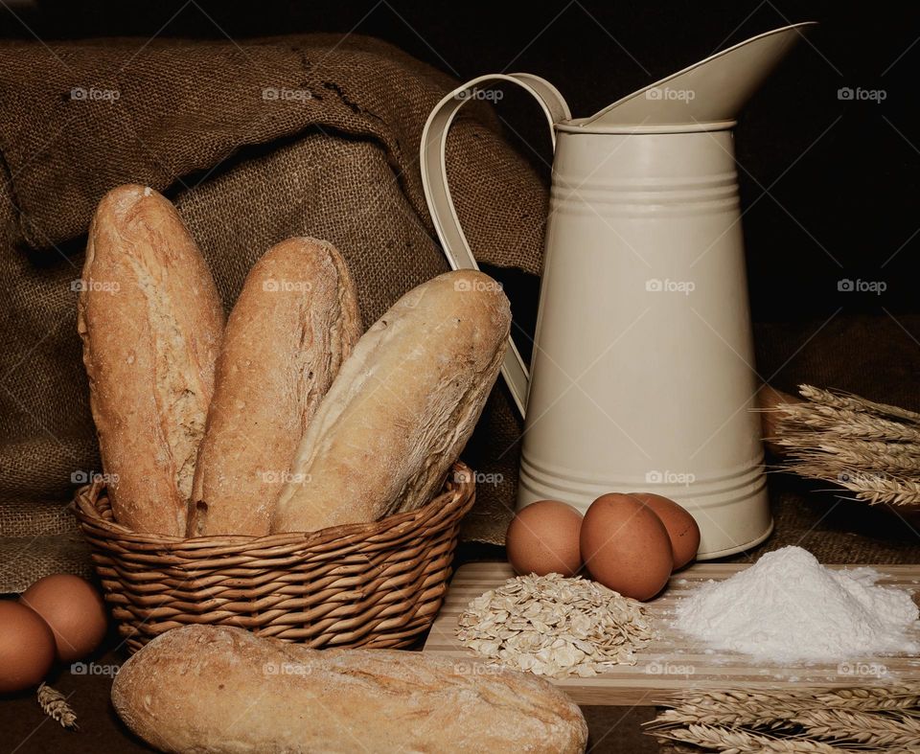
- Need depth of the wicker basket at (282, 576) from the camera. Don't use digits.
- Eight hundred fifteen millimetres.
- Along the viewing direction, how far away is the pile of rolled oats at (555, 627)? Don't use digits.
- Eight hundred sixty-two millimetres.
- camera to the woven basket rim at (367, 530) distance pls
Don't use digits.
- Eight hundred twenty millimetres.
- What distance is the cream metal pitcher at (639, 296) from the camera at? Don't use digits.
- Nine hundred thirty-six millimetres.
